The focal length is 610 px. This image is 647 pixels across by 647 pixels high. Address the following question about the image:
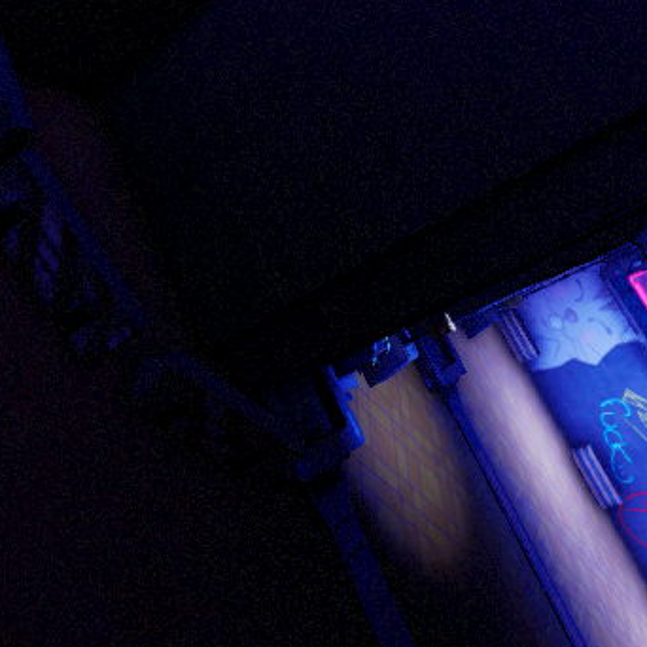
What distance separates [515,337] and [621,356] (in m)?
3.96

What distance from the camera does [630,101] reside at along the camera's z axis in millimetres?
6498

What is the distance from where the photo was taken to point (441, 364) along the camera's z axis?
17.7 metres

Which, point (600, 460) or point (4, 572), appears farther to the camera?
point (600, 460)

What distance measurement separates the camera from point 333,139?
789 centimetres

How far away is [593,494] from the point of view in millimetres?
26116

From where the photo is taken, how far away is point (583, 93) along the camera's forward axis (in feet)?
21.8

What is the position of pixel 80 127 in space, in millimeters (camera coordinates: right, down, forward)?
(-3860, -3101, 8835)

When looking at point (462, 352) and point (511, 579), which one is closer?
point (511, 579)

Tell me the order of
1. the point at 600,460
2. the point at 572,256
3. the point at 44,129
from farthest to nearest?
1. the point at 600,460
2. the point at 572,256
3. the point at 44,129

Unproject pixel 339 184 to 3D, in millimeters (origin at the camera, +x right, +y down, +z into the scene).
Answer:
(181, -1872, 7924)

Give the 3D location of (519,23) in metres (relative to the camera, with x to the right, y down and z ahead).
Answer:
(2.20, -3.44, 6.82)

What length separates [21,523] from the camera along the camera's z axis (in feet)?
18.8

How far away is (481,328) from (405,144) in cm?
1521

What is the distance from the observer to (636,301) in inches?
992

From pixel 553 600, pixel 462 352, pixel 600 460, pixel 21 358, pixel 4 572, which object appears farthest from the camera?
pixel 600 460

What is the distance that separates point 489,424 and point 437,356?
3088mm

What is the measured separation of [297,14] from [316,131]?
170cm

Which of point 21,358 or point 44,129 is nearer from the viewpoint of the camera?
point 21,358

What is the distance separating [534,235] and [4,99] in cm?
649

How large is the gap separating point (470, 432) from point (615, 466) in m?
12.3

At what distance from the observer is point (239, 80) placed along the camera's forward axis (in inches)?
331

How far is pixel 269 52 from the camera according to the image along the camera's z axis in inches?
321
